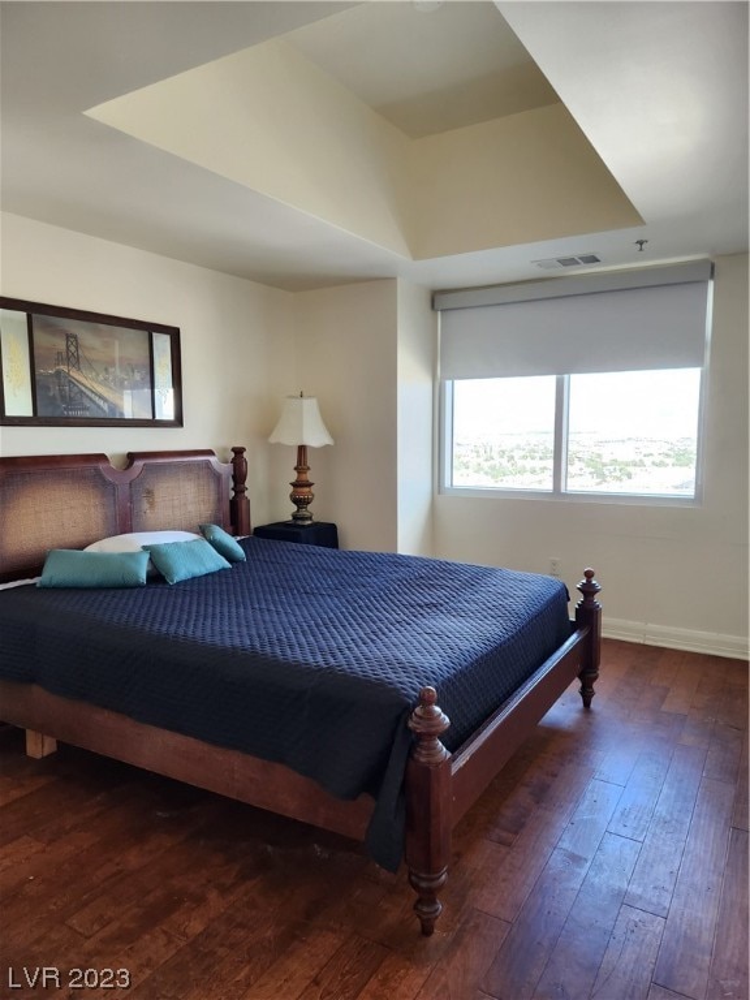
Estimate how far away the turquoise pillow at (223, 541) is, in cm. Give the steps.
Edges: (205, 524), (243, 562)
Real span ≈ 28.3 cm
Span in pixels = sqrt((243 - 205)^2 + (562 - 524)^2) = 54 px
Focal length ≈ 650 px
Depth = focal length * real span / span in pixels = 650 * 28.3 / 54 = 340.6 cm
